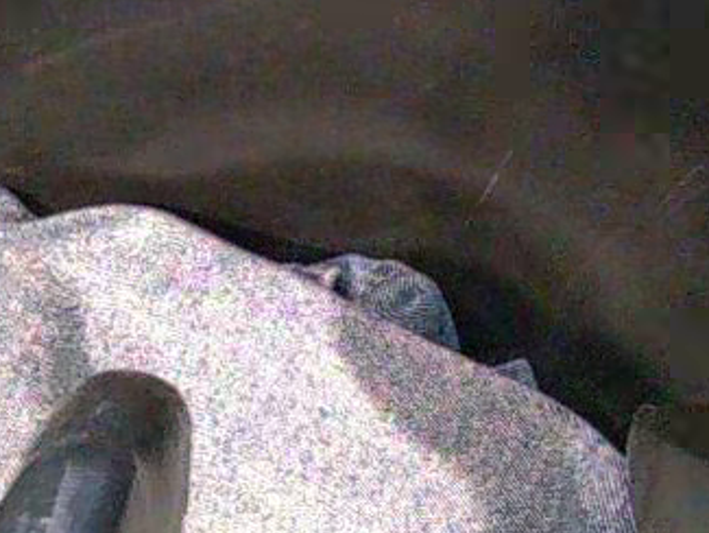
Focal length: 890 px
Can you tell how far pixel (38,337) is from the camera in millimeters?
205
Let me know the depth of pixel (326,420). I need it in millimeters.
182
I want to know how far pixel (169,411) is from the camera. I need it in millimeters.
90
